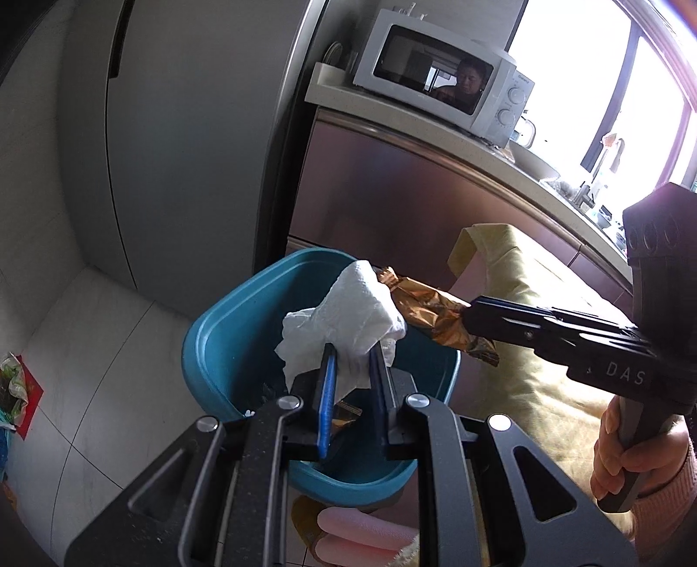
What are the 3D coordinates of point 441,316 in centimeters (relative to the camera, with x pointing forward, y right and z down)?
(14.6, 5.1, 1.9)

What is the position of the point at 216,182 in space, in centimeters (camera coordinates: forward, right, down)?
(47.6, -27.6, -20.4)

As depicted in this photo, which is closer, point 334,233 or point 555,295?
point 555,295

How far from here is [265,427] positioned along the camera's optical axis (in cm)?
6.5

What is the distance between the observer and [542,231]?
20.21 inches

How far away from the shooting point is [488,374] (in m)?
0.21

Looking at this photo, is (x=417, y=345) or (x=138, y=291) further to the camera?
(x=138, y=291)

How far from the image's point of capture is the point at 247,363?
0.26 meters

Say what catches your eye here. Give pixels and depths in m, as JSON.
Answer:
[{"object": "grey refrigerator", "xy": [174, 131], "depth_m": 0.402}, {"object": "white microwave", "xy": [440, 79], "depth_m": 0.504}, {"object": "teal bin", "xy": [209, 349], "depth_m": 0.184}, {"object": "crumpled white tissue", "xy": [349, 319], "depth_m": 0.120}]

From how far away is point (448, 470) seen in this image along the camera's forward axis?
0.165 feet

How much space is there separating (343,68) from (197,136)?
1.312 feet

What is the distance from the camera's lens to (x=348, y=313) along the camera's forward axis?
0.12 m

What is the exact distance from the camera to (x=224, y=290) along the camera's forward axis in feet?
2.24

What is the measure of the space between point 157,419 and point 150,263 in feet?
1.60

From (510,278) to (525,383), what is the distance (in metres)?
0.16

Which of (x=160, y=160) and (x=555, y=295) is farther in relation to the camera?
(x=160, y=160)

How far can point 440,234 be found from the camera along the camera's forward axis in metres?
0.58

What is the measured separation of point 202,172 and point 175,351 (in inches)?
24.10
